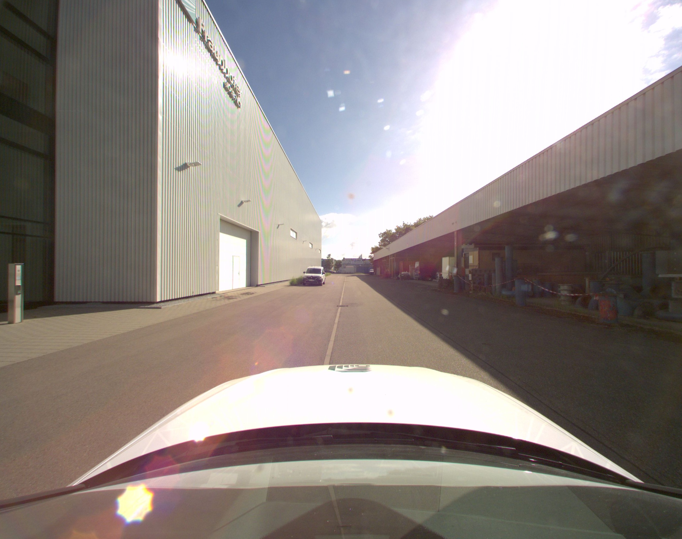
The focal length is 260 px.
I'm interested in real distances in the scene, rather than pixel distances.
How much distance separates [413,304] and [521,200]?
6.09m

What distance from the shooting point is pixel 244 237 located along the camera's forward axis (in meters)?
19.3

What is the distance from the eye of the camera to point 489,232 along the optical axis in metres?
24.4

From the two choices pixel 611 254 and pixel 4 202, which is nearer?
pixel 4 202

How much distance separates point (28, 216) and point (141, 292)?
518cm

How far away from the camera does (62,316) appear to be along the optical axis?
7.59 metres

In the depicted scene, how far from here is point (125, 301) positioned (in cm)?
957

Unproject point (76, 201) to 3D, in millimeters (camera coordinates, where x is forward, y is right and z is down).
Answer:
(9610, -10155, -2459)

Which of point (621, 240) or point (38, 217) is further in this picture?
point (621, 240)

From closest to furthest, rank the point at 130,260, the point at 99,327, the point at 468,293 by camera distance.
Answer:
the point at 99,327, the point at 130,260, the point at 468,293

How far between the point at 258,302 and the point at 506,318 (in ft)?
31.7

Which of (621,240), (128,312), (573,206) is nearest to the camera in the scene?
(128,312)

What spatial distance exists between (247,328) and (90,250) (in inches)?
316

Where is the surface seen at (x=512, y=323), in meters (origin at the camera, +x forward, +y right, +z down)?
(6.68, 4.37, 1.43)

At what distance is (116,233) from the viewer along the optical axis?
9607 mm

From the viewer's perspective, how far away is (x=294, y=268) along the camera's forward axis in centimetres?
3432

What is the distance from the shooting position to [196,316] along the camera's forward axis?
25.8 ft

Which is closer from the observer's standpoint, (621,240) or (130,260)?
(130,260)

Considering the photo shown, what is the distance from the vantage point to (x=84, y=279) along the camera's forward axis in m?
9.61

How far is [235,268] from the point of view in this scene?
1779 cm

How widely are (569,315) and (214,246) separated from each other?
15.1 metres

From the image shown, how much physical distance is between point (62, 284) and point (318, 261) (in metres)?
52.5

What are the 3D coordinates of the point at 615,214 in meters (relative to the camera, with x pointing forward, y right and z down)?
(15.95, 16.86, -3.33)
